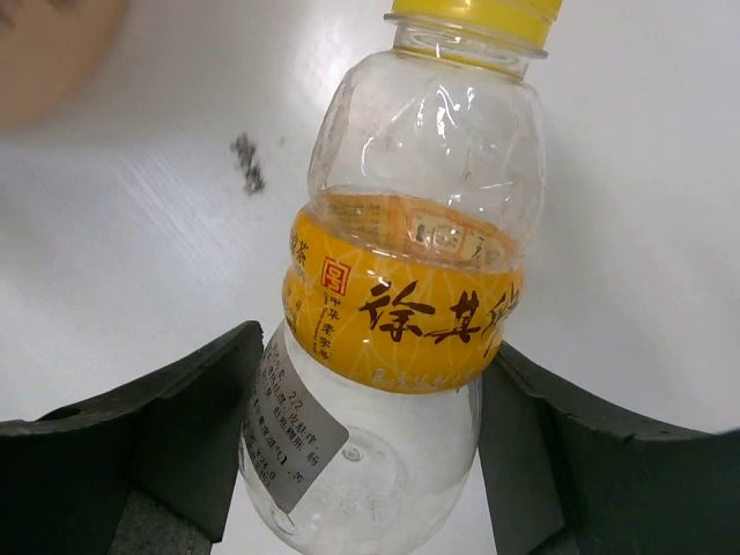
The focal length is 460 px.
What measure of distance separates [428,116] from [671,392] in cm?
23.4

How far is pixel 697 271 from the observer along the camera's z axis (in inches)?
8.95

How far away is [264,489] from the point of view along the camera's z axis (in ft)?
0.36

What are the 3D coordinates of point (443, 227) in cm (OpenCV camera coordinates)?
(1.3, -1.0, 9.7)

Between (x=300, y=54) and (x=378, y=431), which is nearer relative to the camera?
(x=378, y=431)

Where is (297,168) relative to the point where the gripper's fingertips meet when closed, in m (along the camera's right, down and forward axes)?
(-0.036, -0.073, 0.082)

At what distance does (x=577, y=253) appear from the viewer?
230 mm

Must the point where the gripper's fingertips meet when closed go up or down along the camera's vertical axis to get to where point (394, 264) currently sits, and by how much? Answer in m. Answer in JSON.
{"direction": "up", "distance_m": 0.021}

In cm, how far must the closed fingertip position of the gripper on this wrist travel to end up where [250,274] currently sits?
12.3

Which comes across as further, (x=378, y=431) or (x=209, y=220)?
(x=209, y=220)

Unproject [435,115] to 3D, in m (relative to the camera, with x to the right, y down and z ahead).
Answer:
(0.012, -0.035, 0.099)

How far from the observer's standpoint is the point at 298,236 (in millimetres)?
101

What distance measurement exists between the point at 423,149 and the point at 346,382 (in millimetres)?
53

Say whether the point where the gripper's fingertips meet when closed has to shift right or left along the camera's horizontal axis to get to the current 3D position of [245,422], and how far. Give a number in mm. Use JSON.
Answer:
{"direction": "left", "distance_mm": 29}

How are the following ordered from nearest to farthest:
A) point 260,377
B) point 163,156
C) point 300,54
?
point 260,377
point 300,54
point 163,156

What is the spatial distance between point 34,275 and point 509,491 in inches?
11.43

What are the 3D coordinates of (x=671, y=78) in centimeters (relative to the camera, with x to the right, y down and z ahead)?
(13.2, -8.9, 20.4)

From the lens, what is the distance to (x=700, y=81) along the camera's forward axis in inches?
7.99

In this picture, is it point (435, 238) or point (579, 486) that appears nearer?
point (579, 486)

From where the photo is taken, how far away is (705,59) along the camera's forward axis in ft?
0.66

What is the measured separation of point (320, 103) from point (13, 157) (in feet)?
0.57

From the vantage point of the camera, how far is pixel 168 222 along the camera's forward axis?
24.7cm

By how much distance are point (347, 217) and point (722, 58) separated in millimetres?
206

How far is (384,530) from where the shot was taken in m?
0.11

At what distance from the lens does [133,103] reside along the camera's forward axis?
22.9cm

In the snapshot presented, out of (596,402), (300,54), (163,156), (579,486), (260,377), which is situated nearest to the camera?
(579,486)

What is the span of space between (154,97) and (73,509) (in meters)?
0.22
